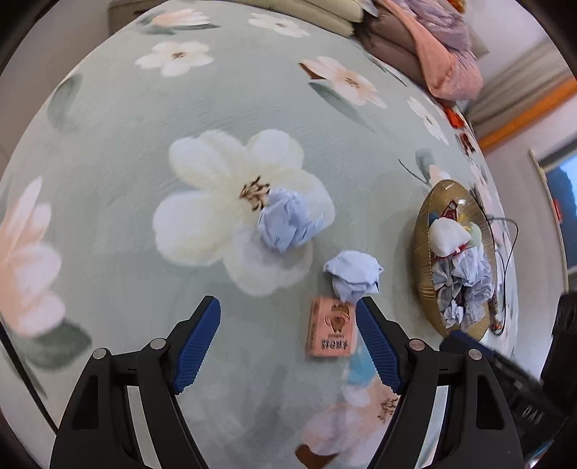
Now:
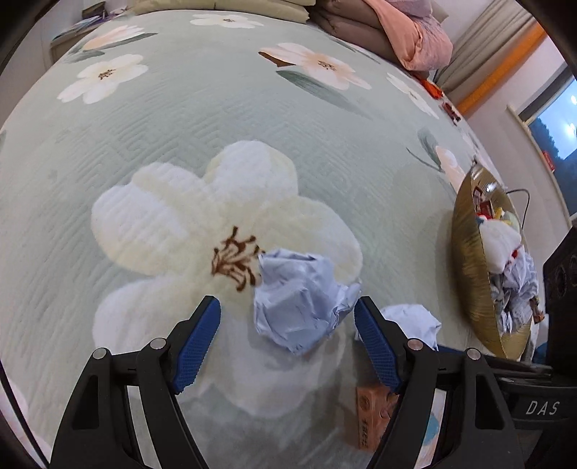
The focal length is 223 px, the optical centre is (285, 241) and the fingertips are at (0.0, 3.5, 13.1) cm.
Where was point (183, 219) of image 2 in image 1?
[229, 165]
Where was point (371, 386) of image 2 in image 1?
[322, 296]
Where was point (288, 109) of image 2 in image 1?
[310, 114]
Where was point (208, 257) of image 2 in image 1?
[239, 188]
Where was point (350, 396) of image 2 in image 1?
[307, 304]
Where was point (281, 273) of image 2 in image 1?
[278, 197]
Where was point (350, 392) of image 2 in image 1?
[308, 301]
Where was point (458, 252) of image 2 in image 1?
[416, 239]
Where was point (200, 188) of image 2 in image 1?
[242, 151]
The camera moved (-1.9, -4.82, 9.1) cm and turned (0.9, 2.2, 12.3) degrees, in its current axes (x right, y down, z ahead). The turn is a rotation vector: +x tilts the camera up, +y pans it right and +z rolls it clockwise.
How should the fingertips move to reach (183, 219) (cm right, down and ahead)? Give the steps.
Same point in image 1: (229, 165)
Lens distortion: too large to triangulate
Estimated depth ≈ 13.2 cm
Right of the camera ≈ -6.6 cm
Down from the camera ≈ -1.4 cm
Offset = (right, down, depth) - fingertips = (-6.6, -1.4, 13.2) - (0.0, 3.5, 13.1) = (-6.6, -4.9, 0.1) cm
Between the fingers? no
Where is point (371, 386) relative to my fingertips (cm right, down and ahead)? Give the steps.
Same point in image 1: (322, 296)
Lens distortion: too large to triangulate
Estimated depth ≈ 11.9 cm
Right of the camera ≈ 5.8 cm
Down from the camera ≈ 9.9 cm
Offset = (right, down, depth) - fingertips = (5.8, 9.9, 11.9) - (0.0, 3.5, 13.1) = (5.8, 6.4, -1.2) cm
Between the fingers? no
